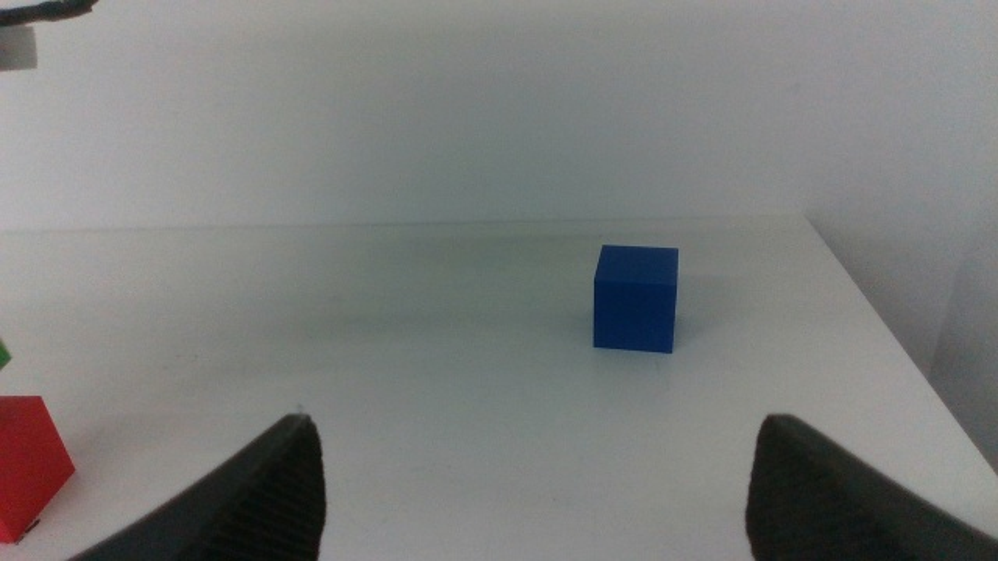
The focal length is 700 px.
Quick one: depth of the blue cube at (637, 299)?
1: 432 mm
2: 828 mm
1
Quick one: depth of the red cube at (28, 463)?
1: 884 mm
2: 338 mm
3: 547 mm
4: 209 mm
2
Which way should I jog the tool to line it up with the red cube at (28, 463), left or right?
1: right
2: left
2
